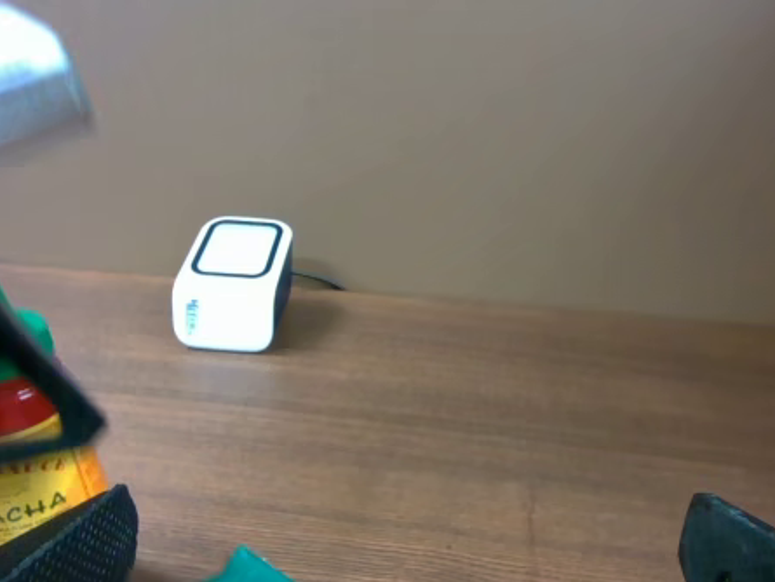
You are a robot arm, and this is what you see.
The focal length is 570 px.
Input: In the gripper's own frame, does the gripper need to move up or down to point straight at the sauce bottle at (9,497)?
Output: Go down.
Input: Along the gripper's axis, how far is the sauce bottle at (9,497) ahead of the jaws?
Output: 9.5 cm forward.
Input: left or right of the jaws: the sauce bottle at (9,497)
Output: Left, as far as I can tell.
